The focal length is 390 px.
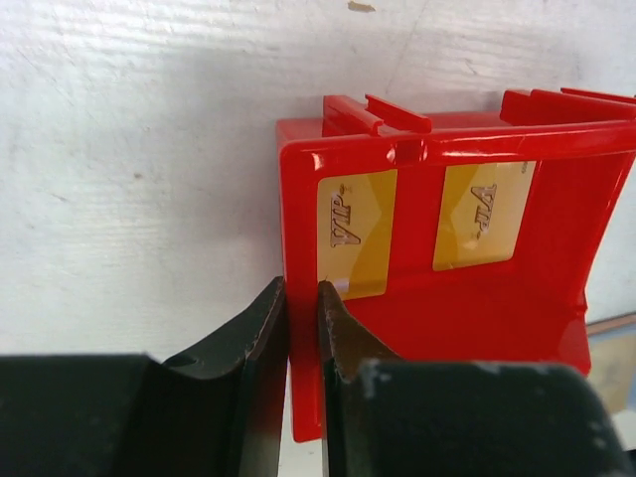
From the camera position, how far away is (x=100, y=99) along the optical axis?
0.521 ft

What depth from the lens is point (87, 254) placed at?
0.597 feet

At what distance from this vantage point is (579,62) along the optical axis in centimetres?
20.5

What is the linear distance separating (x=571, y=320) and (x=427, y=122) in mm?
154

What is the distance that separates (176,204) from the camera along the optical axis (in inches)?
7.20

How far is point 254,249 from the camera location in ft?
0.66

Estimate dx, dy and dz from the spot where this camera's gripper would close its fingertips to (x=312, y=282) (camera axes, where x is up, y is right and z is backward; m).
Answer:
(0.005, 0.004, 0.026)

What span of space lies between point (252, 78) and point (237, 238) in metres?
0.08

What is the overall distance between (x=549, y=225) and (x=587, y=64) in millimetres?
88

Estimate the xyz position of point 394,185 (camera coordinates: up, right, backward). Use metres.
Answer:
(0.028, 0.038, -0.193)

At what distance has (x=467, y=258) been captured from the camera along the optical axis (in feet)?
0.75

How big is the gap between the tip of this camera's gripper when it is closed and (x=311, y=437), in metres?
0.06

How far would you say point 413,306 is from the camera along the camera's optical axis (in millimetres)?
214

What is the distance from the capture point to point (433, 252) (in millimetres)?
220

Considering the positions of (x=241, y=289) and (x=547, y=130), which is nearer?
(x=547, y=130)

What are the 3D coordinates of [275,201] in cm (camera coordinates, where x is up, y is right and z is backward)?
(2.1, -2.0, -19.4)

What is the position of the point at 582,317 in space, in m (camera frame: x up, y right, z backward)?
(-0.040, 0.143, -0.207)

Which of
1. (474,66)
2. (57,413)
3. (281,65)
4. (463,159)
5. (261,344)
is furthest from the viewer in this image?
(474,66)

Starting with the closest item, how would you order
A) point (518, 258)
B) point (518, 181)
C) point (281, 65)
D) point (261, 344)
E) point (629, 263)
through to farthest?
point (261, 344)
point (281, 65)
point (518, 181)
point (518, 258)
point (629, 263)

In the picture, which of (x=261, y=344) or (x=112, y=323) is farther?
(x=112, y=323)

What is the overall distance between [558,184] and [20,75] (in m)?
0.25

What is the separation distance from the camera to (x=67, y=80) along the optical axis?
0.503 ft

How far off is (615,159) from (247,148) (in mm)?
170

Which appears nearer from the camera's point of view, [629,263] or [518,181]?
[518,181]

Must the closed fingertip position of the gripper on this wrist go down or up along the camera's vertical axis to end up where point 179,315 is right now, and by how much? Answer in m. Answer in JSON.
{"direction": "down", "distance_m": 0.021}

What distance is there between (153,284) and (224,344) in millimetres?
127

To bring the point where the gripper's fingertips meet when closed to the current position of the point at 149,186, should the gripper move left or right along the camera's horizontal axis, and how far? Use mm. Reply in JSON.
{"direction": "left", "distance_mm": 71}
